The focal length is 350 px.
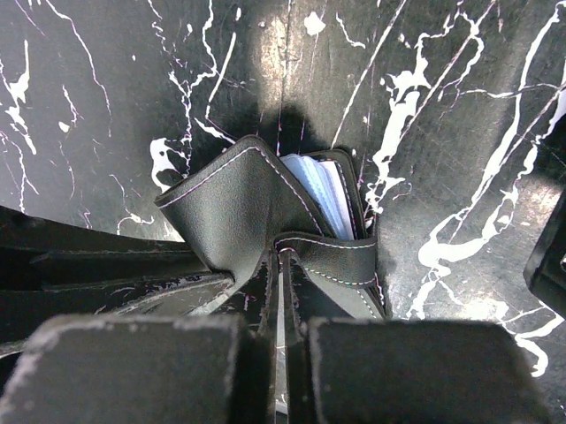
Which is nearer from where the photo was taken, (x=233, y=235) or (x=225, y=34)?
(x=225, y=34)

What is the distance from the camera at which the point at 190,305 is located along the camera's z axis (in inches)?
6.03

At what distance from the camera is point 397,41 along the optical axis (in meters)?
0.11

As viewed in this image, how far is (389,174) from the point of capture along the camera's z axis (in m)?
0.13

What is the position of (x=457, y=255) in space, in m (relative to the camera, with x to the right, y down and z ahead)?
(0.071, 0.016, 0.142)

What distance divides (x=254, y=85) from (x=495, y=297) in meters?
0.13

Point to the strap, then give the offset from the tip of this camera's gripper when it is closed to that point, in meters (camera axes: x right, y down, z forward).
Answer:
[332, 256], offset (0.021, -0.003, -0.006)

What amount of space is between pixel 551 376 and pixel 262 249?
0.493ft

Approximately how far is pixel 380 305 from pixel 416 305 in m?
0.02

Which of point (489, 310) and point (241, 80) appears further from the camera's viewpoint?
point (489, 310)

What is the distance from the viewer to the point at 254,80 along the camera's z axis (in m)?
0.13

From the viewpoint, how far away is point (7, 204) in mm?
228

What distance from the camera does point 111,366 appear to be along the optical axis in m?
0.03

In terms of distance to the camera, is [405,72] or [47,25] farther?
[47,25]

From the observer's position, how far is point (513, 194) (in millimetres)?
121

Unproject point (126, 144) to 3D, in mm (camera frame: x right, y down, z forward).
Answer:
(-77, -34, 165)

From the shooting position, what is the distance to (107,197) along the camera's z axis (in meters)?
0.19

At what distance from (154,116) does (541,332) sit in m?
0.20
